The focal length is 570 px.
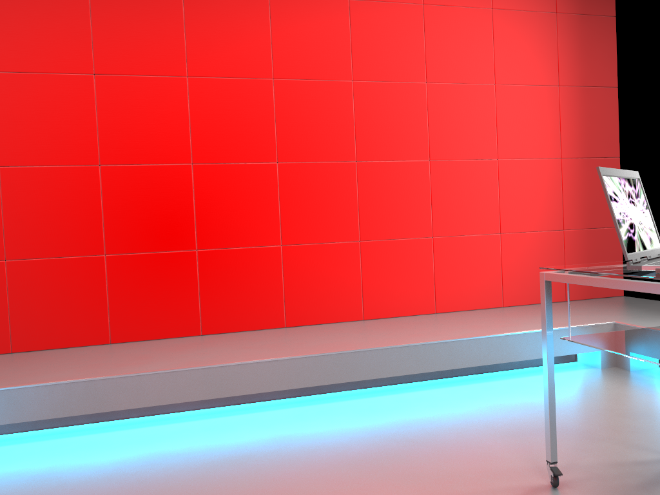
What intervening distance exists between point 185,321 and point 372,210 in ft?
4.34

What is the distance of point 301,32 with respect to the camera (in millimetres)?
3462

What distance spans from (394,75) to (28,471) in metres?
2.88

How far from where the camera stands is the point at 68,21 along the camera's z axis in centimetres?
311

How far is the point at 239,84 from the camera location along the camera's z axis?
11.0ft

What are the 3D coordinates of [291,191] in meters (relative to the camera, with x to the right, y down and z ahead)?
(-0.24, -0.34, 3.46)

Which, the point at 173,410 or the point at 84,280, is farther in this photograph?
the point at 84,280

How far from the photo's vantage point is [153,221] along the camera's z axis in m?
3.25

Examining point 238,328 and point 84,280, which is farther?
point 238,328

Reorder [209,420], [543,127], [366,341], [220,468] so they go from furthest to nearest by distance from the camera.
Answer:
[543,127] → [366,341] → [209,420] → [220,468]

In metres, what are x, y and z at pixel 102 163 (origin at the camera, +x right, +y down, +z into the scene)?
(-1.27, -0.47, 3.17)

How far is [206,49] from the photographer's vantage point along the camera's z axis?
3.31m

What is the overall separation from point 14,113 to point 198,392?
1820 millimetres

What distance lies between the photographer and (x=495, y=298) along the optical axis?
12.6ft

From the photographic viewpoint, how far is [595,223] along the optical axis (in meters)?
4.06

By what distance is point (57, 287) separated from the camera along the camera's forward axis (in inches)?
123

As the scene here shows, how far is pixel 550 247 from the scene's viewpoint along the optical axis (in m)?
3.96

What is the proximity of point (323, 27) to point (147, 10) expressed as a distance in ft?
3.35

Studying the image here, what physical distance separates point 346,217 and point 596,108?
2010mm

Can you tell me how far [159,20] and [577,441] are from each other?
9.76 ft

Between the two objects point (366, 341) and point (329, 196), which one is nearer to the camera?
point (366, 341)

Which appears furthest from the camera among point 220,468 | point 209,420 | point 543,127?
point 543,127

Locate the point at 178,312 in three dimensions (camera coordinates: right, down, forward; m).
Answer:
(-0.87, 0.37, 3.30)
